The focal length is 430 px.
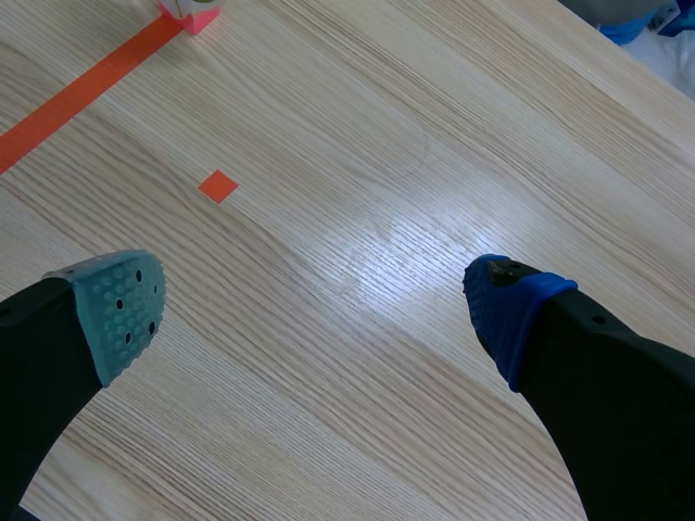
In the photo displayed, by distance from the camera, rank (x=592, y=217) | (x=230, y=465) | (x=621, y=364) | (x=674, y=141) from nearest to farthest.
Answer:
(x=621, y=364) < (x=230, y=465) < (x=592, y=217) < (x=674, y=141)

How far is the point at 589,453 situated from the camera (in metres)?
0.08

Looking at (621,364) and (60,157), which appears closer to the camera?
(621,364)

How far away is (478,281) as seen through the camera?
0.11 meters

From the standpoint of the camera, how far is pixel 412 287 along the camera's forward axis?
0.32 meters

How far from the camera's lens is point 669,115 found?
17.55 inches

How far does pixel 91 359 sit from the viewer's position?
0.09 metres

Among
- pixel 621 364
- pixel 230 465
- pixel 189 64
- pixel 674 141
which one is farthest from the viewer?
pixel 674 141

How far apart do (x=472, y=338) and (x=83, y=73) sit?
1.129ft

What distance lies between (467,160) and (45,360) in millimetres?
339

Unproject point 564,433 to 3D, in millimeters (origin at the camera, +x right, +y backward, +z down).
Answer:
(43, -86, 36)

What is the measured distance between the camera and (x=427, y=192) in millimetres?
344

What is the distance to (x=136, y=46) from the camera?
0.32m

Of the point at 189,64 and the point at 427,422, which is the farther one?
the point at 189,64

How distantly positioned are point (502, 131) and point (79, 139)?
1.106 feet

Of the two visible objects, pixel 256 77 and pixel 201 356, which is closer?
pixel 201 356

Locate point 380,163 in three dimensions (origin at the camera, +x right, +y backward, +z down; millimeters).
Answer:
(21, -341, -76)

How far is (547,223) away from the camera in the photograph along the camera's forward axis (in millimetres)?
364

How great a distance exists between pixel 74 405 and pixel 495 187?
1.114 ft

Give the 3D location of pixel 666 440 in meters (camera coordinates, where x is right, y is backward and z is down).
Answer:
(0.046, -0.062, 0.027)

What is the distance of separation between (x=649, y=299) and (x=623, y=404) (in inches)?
14.42

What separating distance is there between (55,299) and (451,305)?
27.3 centimetres

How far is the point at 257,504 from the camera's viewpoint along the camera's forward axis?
0.25 m
